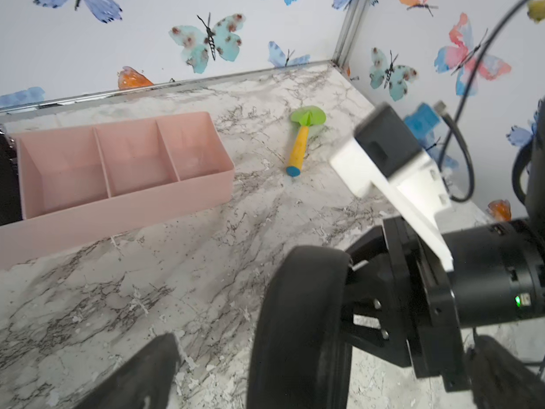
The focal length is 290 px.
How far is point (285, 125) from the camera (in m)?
0.595
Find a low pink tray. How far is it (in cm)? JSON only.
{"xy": [86, 185], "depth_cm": 39.1}
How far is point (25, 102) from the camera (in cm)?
46.0
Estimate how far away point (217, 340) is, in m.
0.335
